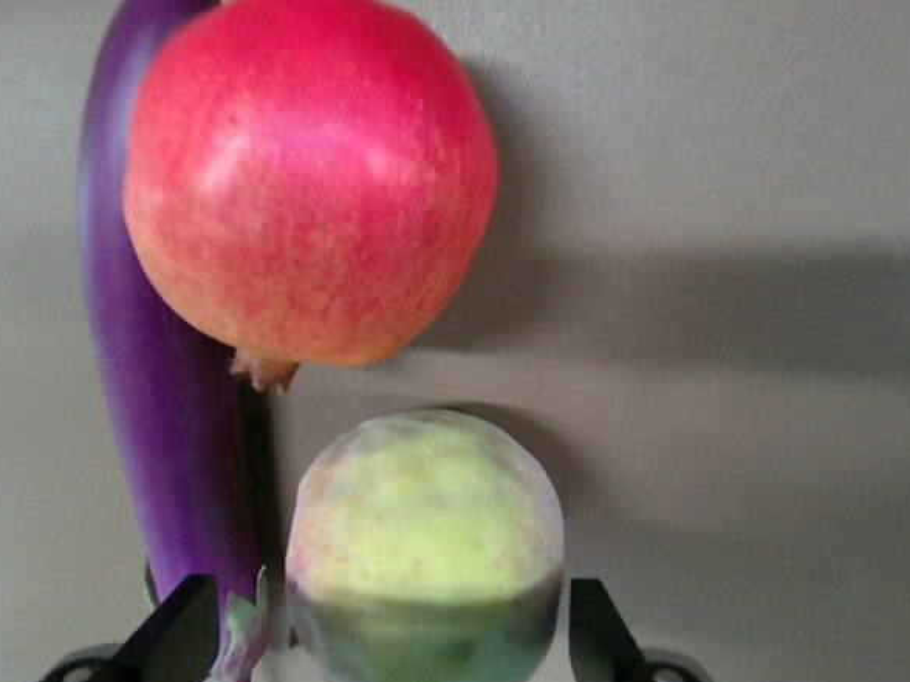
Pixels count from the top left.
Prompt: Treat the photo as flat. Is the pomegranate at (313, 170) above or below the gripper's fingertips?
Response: above

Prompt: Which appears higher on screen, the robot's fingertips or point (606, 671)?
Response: the robot's fingertips

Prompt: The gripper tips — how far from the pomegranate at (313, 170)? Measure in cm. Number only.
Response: 11.4

